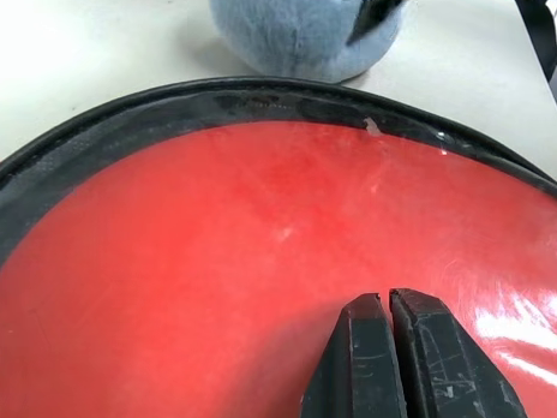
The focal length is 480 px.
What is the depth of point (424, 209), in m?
0.14
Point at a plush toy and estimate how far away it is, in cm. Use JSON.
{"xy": [321, 22], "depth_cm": 16.9}
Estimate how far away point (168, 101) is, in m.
0.14
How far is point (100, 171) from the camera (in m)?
0.12
